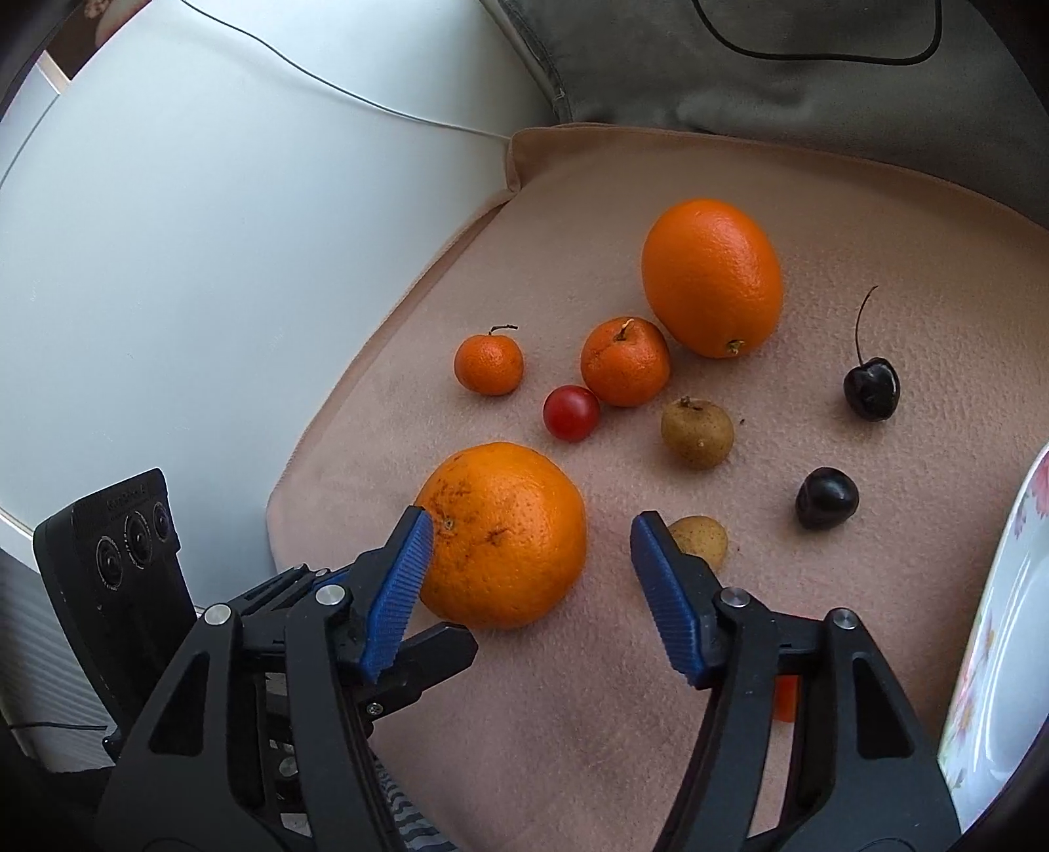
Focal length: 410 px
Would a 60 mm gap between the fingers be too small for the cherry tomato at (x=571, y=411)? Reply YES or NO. NO
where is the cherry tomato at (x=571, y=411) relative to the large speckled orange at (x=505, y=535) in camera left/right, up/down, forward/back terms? right 26 mm, up 39 mm, forward 53 mm
